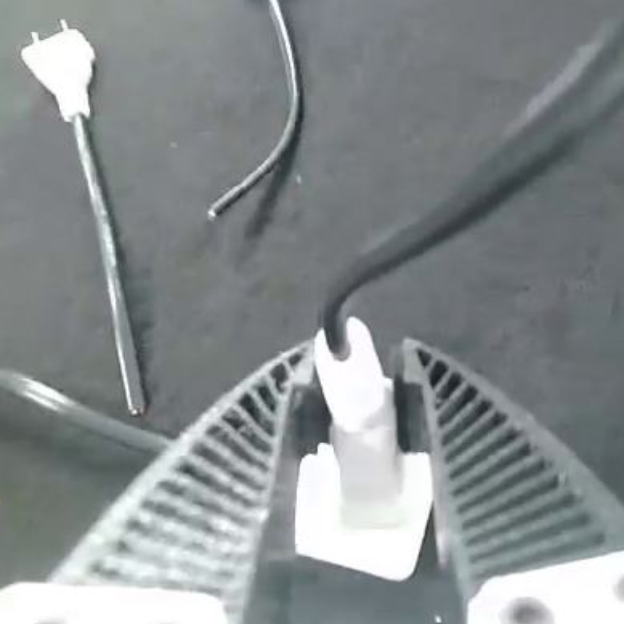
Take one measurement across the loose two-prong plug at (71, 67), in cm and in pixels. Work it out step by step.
True size ≈ 2.3 cm
Edge pixels: (44, 86), (94, 51)
Size in the image = √((94 - 44)² + (86 - 51)²) = 61 px
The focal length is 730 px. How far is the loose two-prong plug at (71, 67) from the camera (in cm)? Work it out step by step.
Depth = focal length · true size / size in the image = 730 · 2.3 / 61 = 27.5 cm
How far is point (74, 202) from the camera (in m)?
0.252
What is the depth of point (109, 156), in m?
0.262
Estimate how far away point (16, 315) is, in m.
0.228
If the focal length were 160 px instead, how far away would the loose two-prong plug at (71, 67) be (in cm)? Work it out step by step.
Depth = focal length · true size / size in the image = 160 · 2.3 / 61 = 6.0 cm
